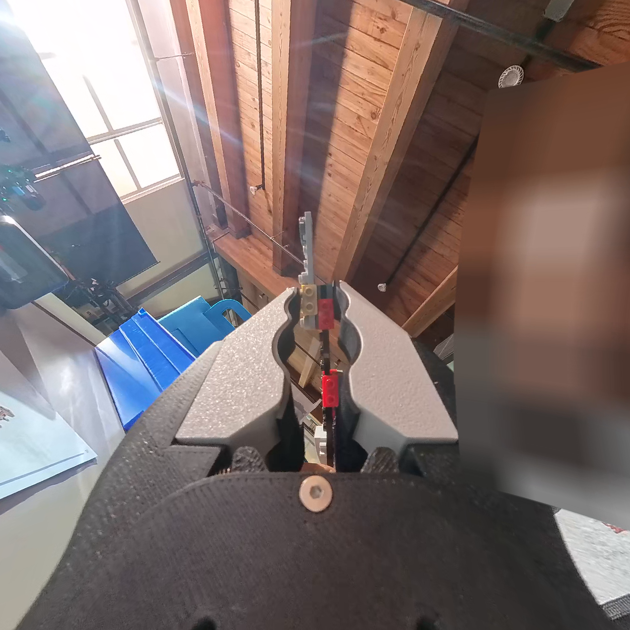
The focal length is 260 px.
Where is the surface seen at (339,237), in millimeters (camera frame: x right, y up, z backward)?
(346, 1080, -3696)

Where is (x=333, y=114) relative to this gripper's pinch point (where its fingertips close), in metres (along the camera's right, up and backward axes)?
(0.184, 2.011, -2.523)

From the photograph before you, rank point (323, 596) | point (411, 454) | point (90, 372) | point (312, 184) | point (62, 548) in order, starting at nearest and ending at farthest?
point (323, 596), point (411, 454), point (62, 548), point (90, 372), point (312, 184)

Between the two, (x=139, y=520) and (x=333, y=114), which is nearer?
(x=139, y=520)

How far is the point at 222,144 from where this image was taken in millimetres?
3701

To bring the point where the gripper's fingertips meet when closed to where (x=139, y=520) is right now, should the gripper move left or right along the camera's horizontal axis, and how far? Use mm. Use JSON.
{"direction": "left", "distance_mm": 31}

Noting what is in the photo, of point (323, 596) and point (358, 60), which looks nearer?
point (323, 596)

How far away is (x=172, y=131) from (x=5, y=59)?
1.465 metres

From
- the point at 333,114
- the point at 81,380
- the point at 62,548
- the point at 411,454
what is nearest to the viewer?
the point at 411,454

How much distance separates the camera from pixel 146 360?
1.234 feet

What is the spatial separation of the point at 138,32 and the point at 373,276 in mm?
3665

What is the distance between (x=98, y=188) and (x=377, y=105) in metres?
3.470

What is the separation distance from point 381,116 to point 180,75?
9.482ft

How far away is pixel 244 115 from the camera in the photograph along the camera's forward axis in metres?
3.496

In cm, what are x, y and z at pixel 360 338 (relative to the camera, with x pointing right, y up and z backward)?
(1.6, -0.8, -9.4)

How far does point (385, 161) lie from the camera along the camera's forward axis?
230.5cm

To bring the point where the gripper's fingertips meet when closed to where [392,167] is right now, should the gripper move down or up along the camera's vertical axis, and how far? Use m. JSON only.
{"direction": "up", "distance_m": 1.341}

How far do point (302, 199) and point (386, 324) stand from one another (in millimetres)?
3991

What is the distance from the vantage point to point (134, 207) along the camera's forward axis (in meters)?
3.977

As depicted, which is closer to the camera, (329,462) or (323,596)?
(323,596)

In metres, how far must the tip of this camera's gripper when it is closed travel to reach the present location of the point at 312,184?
3.687

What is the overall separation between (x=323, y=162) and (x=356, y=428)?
3552mm

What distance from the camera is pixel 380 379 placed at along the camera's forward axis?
79 millimetres

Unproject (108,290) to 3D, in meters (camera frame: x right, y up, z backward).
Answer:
(-2.562, 0.300, -3.284)

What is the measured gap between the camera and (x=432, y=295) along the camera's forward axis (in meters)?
2.883

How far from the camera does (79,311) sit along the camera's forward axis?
3.973 m

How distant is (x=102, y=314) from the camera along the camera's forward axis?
4.091 meters
